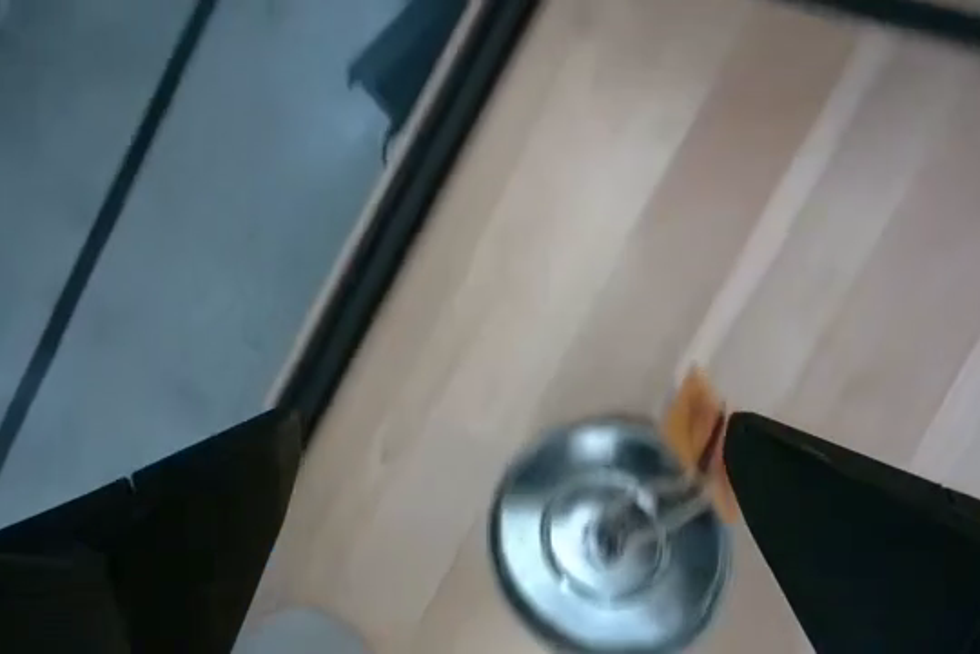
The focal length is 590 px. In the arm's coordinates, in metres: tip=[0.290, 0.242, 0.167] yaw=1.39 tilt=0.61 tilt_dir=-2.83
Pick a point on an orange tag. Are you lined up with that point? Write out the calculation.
Orange tag: pixel (695, 431)
Where the gripper would land if lowered vertically: (572, 437)
Error right in the image ≈ 0.037 m
Error up in the image ≈ 0.001 m
Image right, in the arm's axes = (cos(yaw), sin(yaw)) = (cos(1.39), sin(1.39)) = (0.180, 0.984)
Image up, in the arm's axes = (-sin(yaw), cos(yaw)) = (-0.984, 0.180)
Move = error right · image right + error up · image up = 0.037 · (0.180, 0.984) + 0.001 · (-0.984, 0.180) = (0.006, 0.037) m
Target = tip + move = (0.290, 0.242) + (0.006, 0.037) = (0.296, 0.279) m
Distance to move = √(0.006² + 0.037²) = 0.037 m
Lined up (within 0.02 m)? 0.037 ≥ 0.02, so no
